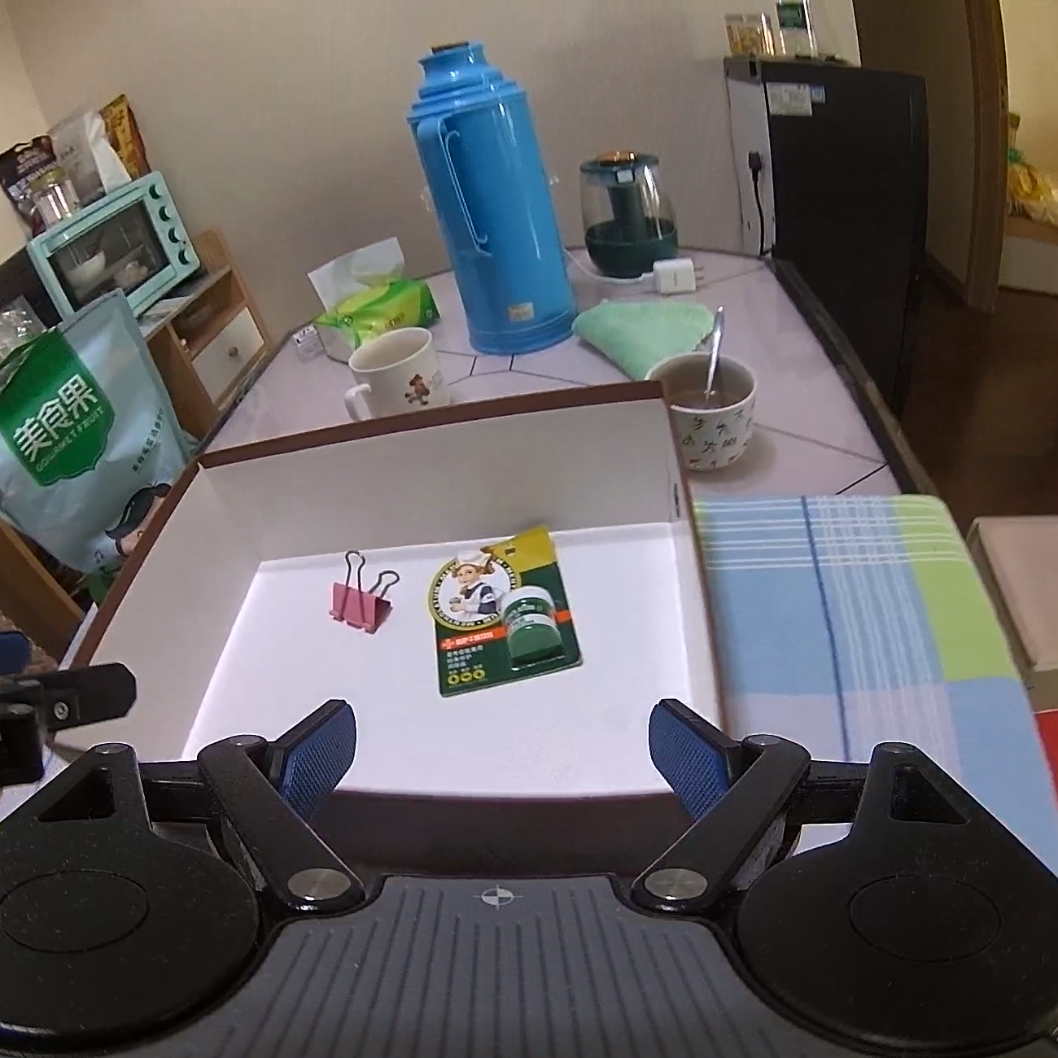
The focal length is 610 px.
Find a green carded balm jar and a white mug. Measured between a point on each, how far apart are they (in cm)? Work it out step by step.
Green carded balm jar: pixel (513, 622), depth: about 35.5 cm
White mug: pixel (401, 371), depth: about 51.8 cm
Gap across the image: about 22.5 cm
Depth gap = 51.8 - 35.5 = 16.3 cm
Total distance = sqrt(gap across the image^2 + depth gap^2) = sqrt(22.5^2 + 16.3^2) = 27.8 cm
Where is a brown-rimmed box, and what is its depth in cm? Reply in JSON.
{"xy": [444, 468], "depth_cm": 40.0}
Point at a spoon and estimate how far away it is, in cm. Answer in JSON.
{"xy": [714, 350], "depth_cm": 44.1}
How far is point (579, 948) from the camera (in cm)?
4.8
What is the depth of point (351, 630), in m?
0.417
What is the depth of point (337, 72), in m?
0.925
